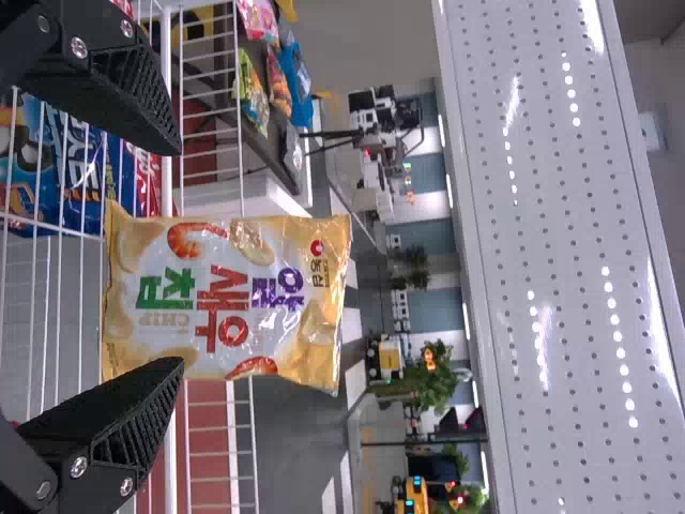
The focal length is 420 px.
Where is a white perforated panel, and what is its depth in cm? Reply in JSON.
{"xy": [557, 269], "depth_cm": 40.7}
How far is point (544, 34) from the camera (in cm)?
45.0
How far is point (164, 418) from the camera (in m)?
0.14
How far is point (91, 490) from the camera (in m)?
0.10
